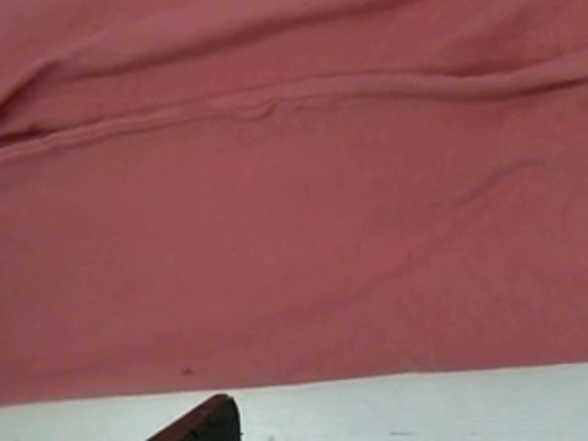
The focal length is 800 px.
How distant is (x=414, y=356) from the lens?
1.171ft

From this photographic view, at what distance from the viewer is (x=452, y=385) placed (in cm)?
35.2

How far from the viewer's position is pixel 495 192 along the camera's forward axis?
0.34 meters

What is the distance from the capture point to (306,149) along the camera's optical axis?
0.37 metres

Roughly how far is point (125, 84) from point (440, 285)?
17.4cm

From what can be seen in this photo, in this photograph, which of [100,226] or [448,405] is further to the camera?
[100,226]

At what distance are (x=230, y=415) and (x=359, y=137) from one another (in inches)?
9.27

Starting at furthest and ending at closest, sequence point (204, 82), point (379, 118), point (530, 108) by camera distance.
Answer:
1. point (204, 82)
2. point (379, 118)
3. point (530, 108)

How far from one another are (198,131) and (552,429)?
21.2 centimetres

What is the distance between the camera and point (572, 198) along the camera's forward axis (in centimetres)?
33.1

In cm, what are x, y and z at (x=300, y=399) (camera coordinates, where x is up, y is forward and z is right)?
(-8.4, 37.6, 0.3)

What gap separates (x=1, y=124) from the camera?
0.42 m

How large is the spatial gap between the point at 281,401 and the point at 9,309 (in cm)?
14.7

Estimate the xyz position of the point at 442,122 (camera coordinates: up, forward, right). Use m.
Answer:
(0.042, 0.347, 0.065)

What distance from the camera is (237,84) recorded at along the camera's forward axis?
0.38m

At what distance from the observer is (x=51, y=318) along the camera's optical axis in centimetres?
41.6

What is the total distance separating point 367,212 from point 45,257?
163 mm

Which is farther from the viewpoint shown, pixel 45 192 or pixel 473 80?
pixel 45 192

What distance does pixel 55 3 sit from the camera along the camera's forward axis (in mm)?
404

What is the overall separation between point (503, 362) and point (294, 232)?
0.11 meters

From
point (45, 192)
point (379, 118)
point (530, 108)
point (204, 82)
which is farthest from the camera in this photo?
point (45, 192)

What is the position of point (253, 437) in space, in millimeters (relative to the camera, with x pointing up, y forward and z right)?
(-104, 383, -19)
